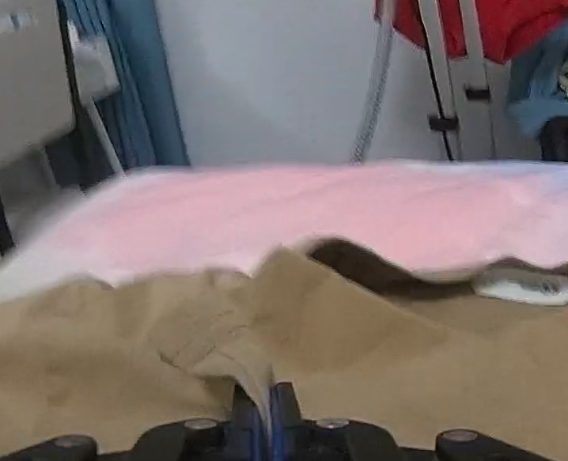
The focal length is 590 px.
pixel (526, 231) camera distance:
34.6 centimeters.
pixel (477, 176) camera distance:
42.2 centimeters.
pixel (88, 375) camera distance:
26.8 centimeters.
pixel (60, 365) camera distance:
27.4 centimeters.
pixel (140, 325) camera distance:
28.5 centimeters.
